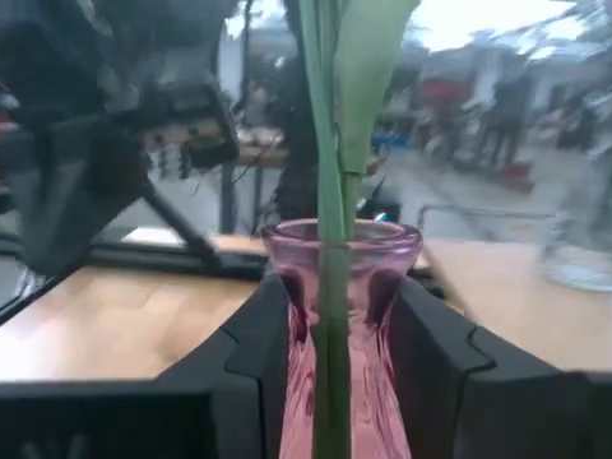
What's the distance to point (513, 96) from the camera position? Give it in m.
Its depth is about 3.95 meters.
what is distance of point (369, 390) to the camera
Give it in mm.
99 millimeters from the camera.
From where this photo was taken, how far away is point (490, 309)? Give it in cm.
Its depth is about 30 centimeters.
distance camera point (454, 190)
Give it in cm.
Roughly 407 centimeters.
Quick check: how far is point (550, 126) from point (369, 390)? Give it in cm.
454 centimeters or so.
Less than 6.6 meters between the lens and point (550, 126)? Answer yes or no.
yes
